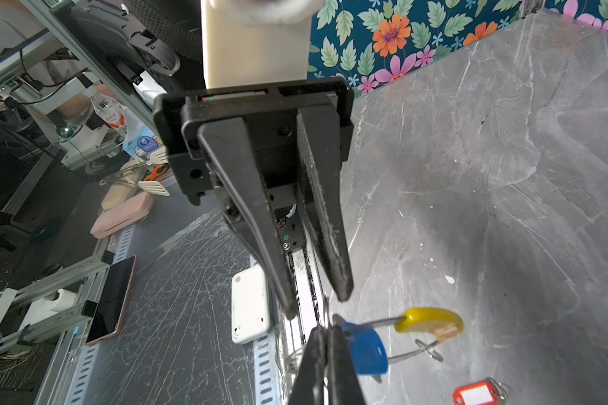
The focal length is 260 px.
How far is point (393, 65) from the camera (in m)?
0.734
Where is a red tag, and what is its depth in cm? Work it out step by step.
Location: (474, 396)
Edge pixels: (453, 401), (498, 391)
Apparent size = √((498 − 453)² + (401 − 391)²) = 46 px
True size ≈ 5.1 cm
Depth = focal length × true size ÷ apparent size = 260 × 5.1 ÷ 46 = 28.8 cm
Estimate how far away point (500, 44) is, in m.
0.628
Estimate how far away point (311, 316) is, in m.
0.406
